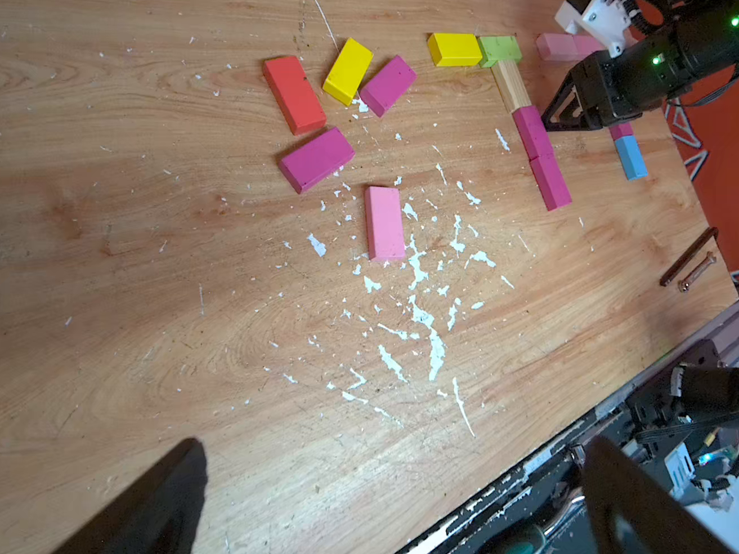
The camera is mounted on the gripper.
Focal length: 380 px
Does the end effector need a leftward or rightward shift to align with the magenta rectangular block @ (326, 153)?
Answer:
left
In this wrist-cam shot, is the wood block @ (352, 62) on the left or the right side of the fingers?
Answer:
left
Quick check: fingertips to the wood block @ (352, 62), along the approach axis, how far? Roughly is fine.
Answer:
0.33 m
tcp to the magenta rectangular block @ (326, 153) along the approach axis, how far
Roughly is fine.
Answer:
0.26 m
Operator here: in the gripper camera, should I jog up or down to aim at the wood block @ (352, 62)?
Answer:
up
